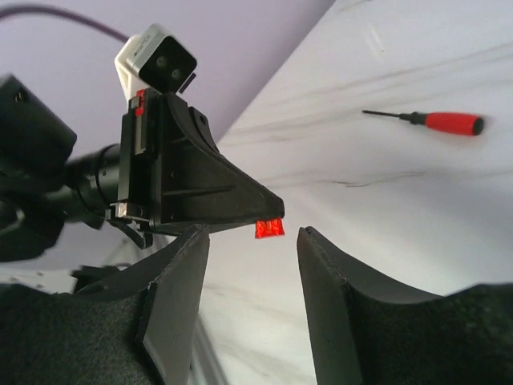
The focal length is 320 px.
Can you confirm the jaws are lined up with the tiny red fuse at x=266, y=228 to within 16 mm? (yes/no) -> no
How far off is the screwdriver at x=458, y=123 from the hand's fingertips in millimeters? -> Estimated at 293 mm.
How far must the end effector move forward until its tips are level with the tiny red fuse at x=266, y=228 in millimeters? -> That'd be 27 mm.
